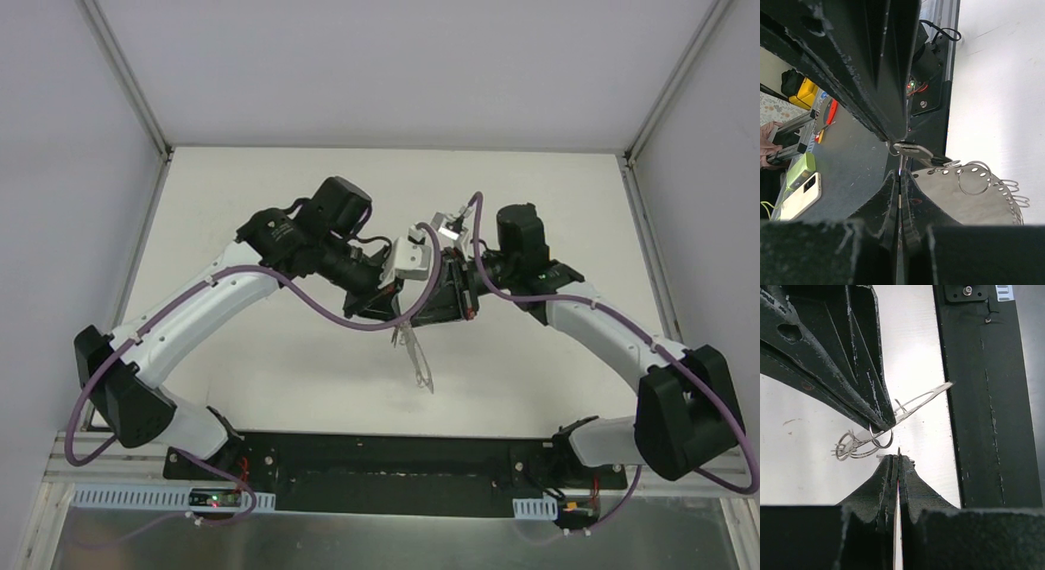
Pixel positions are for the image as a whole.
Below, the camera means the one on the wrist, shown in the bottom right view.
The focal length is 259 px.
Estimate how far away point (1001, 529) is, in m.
0.03
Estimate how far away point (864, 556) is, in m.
0.05
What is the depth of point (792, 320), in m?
0.09
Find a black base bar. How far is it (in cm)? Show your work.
Position in the image: (985, 403)
Opposite edges: (948, 400), (1027, 390)
Size in the image = sqrt((1027 - 948)**2 + (400 - 390)**2) = 80 px
Physical size ~ 13.2 cm
Depth = focal length * physical size / size in the image = 259 * 13.2 / 80 = 42.7 cm
